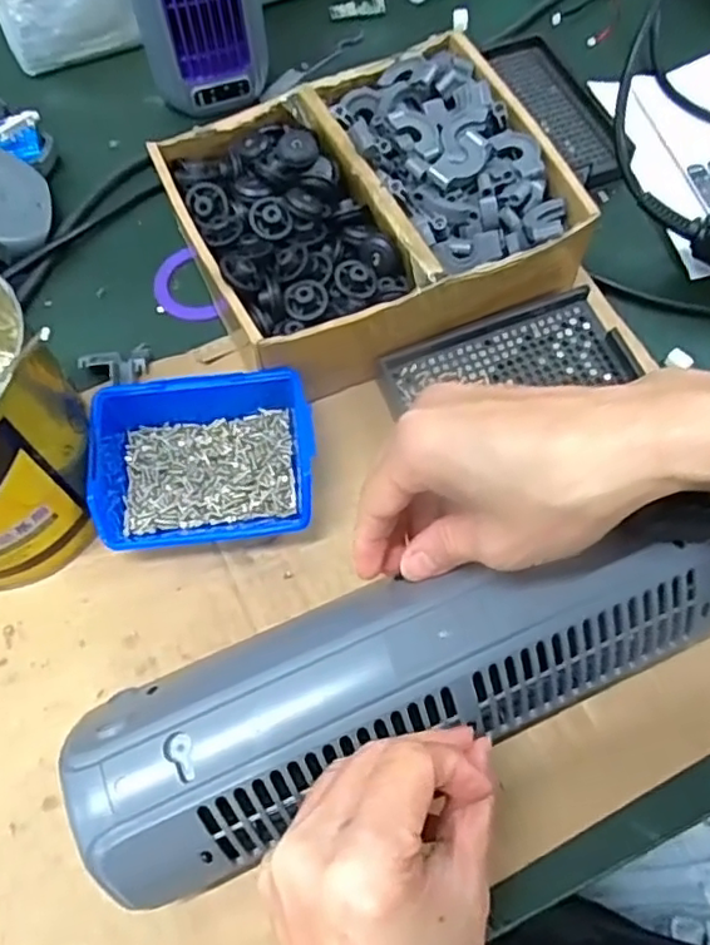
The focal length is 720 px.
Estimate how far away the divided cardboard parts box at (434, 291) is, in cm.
42.3
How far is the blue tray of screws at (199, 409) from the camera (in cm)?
37.4
